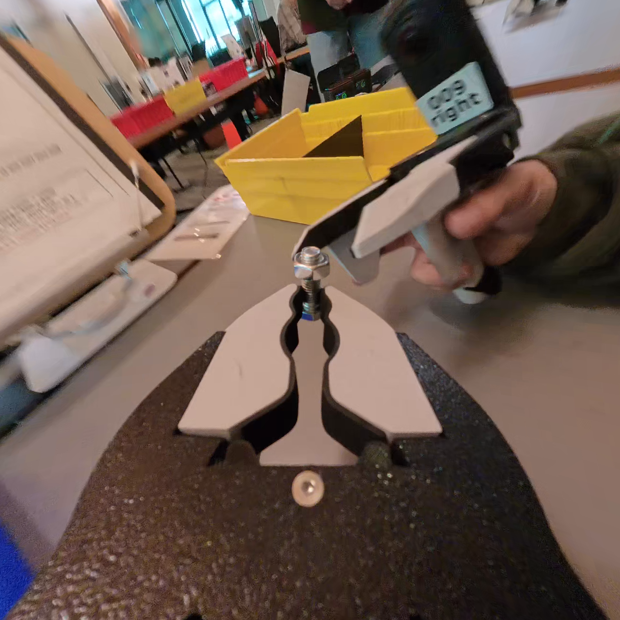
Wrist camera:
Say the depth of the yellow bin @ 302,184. 335 mm
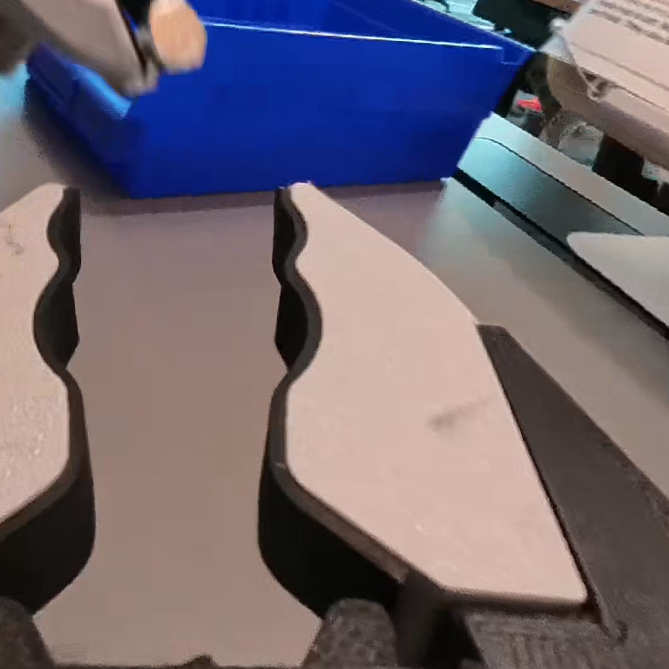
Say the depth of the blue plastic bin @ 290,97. 376 mm
